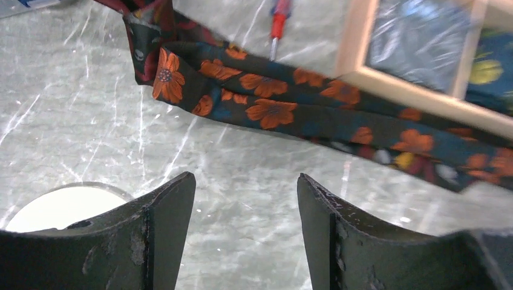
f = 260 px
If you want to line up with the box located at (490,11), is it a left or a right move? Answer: Right
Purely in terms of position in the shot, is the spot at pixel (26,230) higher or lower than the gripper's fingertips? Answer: Lower
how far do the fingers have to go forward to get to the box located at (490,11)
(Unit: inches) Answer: About 7.9 in
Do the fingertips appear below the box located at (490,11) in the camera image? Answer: Yes
